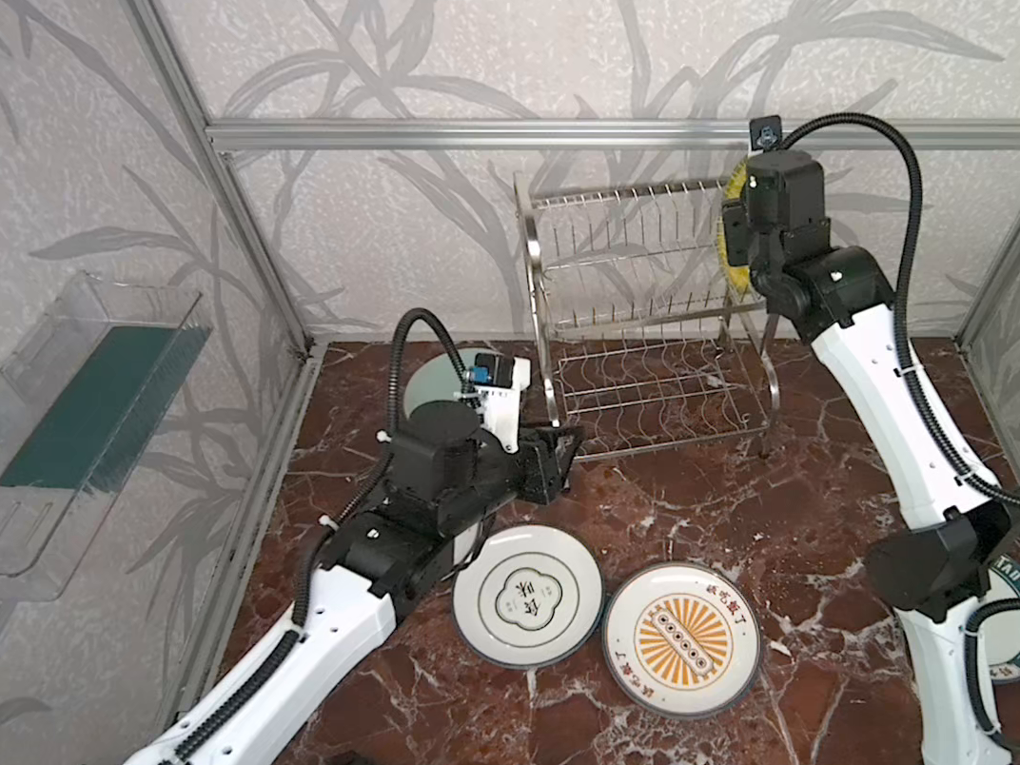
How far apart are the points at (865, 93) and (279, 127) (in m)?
0.80
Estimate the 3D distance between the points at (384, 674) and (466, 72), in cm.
78.0
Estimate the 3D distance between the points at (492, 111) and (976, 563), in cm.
80.6
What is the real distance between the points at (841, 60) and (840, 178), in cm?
18.0
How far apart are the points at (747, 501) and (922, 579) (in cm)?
47.1
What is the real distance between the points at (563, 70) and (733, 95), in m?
0.23
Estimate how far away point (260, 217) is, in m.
1.08
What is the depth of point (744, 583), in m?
0.94
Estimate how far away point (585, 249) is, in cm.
115.5
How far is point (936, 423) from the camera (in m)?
0.56
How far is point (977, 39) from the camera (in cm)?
89.7
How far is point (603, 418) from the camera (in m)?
1.06
